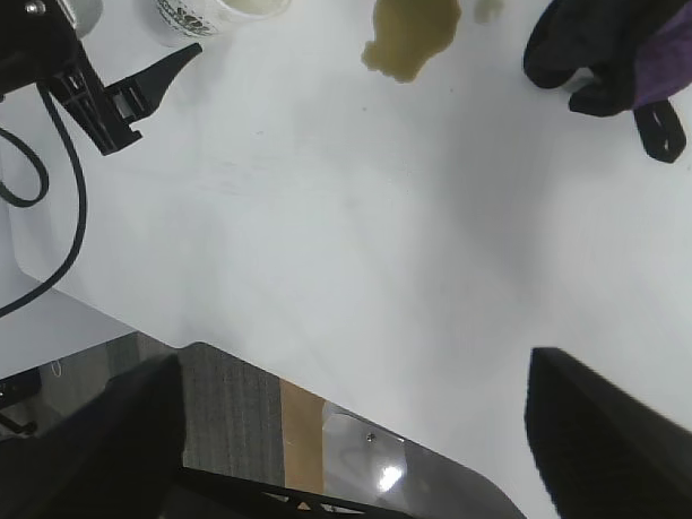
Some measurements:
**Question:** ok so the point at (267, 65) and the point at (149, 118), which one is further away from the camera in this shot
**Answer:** the point at (149, 118)

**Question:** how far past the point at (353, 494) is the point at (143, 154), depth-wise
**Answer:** 3.2 inches

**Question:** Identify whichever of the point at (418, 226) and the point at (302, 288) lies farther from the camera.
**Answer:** the point at (302, 288)

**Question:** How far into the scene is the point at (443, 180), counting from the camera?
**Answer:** 14.6 inches

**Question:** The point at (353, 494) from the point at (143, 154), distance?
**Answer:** 14.5 inches

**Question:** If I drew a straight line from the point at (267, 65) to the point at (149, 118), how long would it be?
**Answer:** 6.4 inches

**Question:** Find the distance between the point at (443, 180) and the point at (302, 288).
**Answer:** 6.2 inches

